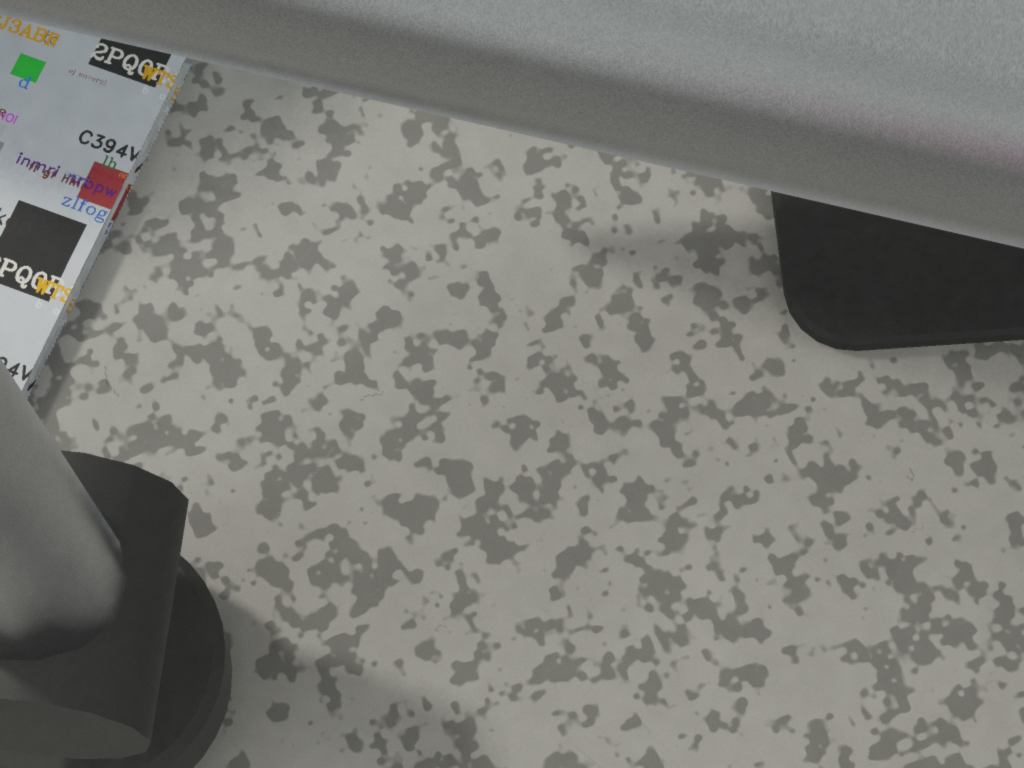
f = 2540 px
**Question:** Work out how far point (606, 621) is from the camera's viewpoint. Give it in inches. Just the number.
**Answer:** 36.9

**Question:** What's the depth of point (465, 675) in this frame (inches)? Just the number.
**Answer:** 36.6

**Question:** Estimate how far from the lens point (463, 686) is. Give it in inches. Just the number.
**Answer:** 36.6

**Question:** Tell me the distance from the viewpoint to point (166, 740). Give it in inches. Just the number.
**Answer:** 34.8

